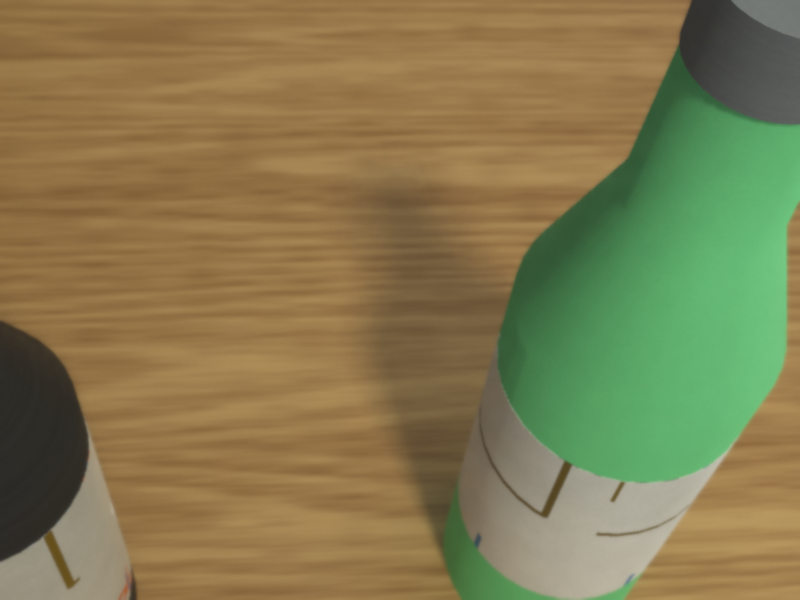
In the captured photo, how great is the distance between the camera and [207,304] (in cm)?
40.6

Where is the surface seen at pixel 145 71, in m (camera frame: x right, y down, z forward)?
(-0.103, -0.092, 0.465)

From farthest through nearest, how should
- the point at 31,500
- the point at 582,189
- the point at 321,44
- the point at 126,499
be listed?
the point at 321,44
the point at 582,189
the point at 126,499
the point at 31,500

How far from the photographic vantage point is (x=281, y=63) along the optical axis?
47.4cm

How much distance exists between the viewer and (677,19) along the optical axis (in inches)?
19.97

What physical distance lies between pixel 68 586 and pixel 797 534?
0.230 meters

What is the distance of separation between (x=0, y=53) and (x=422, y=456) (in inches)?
9.50

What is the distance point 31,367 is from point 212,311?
166mm

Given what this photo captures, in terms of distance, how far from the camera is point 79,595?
0.288 metres

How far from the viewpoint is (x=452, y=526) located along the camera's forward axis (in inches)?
13.48

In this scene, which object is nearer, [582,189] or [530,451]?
[530,451]

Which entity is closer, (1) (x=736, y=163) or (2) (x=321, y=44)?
(1) (x=736, y=163)

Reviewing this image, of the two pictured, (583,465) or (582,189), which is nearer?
(583,465)

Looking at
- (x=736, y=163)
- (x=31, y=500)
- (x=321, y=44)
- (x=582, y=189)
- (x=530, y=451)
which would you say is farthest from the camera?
(x=321, y=44)

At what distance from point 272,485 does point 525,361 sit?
0.491 feet

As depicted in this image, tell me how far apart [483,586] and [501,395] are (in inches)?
3.56

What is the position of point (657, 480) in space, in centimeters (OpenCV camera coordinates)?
(5.6, 4.0, 25.3)

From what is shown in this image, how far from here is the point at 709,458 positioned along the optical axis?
25.2cm

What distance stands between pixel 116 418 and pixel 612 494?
185 mm

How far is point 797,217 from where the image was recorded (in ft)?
1.474

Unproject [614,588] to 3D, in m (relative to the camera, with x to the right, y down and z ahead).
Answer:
(0.059, 0.079, 0.315)

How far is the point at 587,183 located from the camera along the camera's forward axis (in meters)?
0.451

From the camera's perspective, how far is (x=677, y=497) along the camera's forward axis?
0.266 meters
